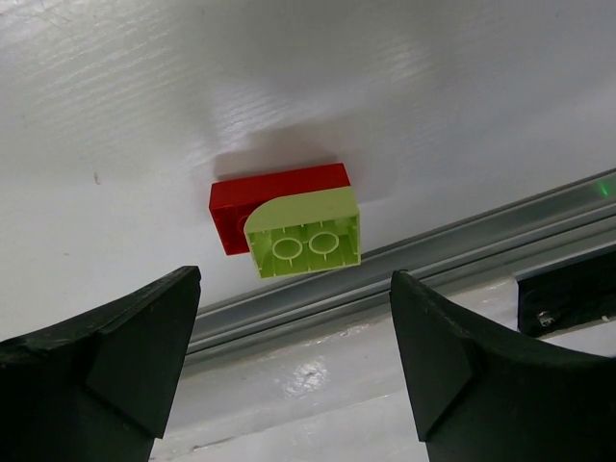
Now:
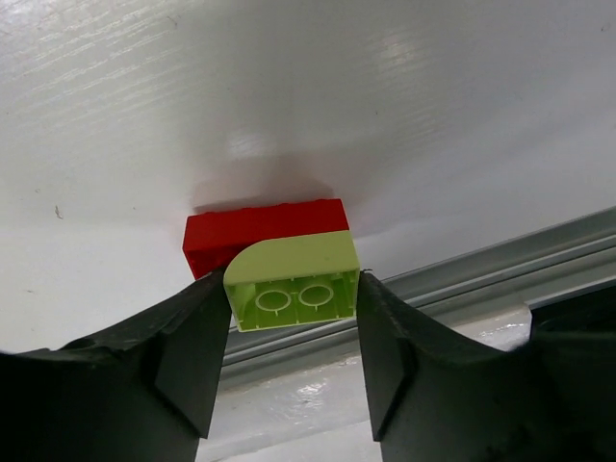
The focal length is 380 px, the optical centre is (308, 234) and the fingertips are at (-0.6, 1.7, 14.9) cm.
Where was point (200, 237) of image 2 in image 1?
[223, 198]
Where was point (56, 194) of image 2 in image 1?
[96, 162]
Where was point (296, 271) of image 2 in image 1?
[305, 220]
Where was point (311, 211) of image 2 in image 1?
[317, 173]
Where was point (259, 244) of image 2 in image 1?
[273, 201]
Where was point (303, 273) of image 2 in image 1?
[311, 220]
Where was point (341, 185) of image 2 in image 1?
[343, 152]
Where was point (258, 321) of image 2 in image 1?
[275, 270]
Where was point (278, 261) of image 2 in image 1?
[289, 213]
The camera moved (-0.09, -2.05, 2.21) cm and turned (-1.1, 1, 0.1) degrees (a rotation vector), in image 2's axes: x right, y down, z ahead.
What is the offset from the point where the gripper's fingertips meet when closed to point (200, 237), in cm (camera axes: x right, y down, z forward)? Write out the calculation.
Same point in image 1: (223, 198)
Lens distortion: small
Corrected for the turn = (223, 198) rotated by (1.1, -1, -0.1) degrees = (216, 191)
Disparity in y = 191 - 237 = -46 px
Pixels from centre = 191 - 234 = -43 px
Depth = (focal length · move down - pixels from centre · move ahead) / disparity = (380 · (-2.05) - (-43) · 2.21) / (-46) = (-779 - (-95.03)) / (-46) = -683.97 / (-46) = 14.9 cm
Right of the camera = (x - centre x) · depth / focal length = (200 - 308) · 14.9 / 380 = -4.2 cm
Down from the camera = (y - centre y) · depth / focal length = (237 - 234) · 14.9 / 380 = 0.1 cm
Offset = (right, down, depth) - fingertips = (-4.2, 0.1, 14.9) - (-0.6, 1.7, 14.9) = (-3.6, -1.6, 0.0) cm
Between the fingers? maybe
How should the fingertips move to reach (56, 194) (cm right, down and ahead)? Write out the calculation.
Same point in image 1: (96, 162)
Lens distortion: small
Corrected for the turn = (96, 162) rotated by (1.1, -1, -0.1) degrees = (86, 154)
Disparity in y = 154 - 194 = -40 px
Pixels from centre = 154 - 234 = -80 px
Depth = (focal length · move down - pixels from centre · move ahead) / disparity = (380 · (-2.05) - (-80) · 2.21) / (-40) = (-779 - (-176.8)) / (-40) = -602.2 / (-40) = 15.1 cm
Right of the camera ≈ -10.2 cm
Down from the camera ≈ -1.6 cm
Offset = (right, down, depth) - fingertips = (-10.2, -1.6, 15.1) - (-0.6, 1.7, 14.9) = (-9.6, -3.3, 0.2) cm
Between the fingers? no
